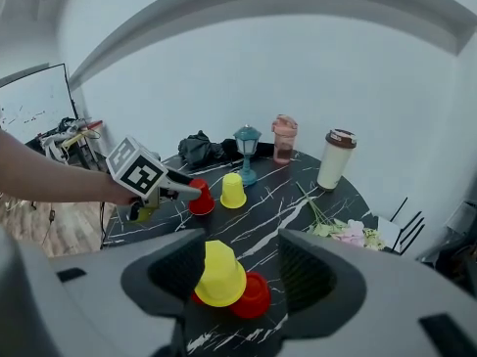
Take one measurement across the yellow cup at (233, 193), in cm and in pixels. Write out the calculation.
Real span: about 9.4 cm
Edge pixels: (233, 173), (233, 207)
Apparent span = 207 - 173 = 34 px
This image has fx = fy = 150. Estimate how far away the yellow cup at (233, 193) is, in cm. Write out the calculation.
Distance from the camera = focal length * real span / apparent span = 150 * 9.4 / 34 = 41.5 cm
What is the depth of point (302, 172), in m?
0.54
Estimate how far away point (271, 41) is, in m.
0.53
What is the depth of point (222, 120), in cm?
81.2
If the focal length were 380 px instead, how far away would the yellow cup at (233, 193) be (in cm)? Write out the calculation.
Distance from the camera = focal length * real span / apparent span = 380 * 9.4 / 34 = 105.1 cm
